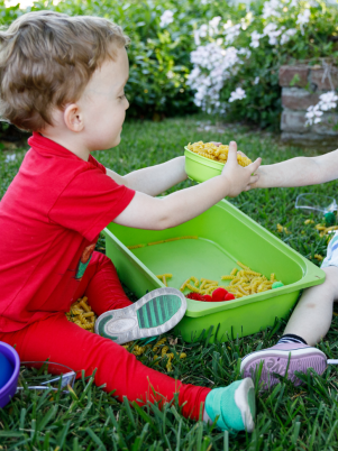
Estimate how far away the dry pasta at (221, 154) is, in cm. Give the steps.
Edges: (189, 144), (252, 161)
True size ≈ 20.3 cm
Size in the image = √((252 − 189)² + (161 − 144)²) = 65 px
Focal length ≈ 580 px
Depth = focal length × true size / size in the image = 580 × 20.3 / 65 = 181.1 cm
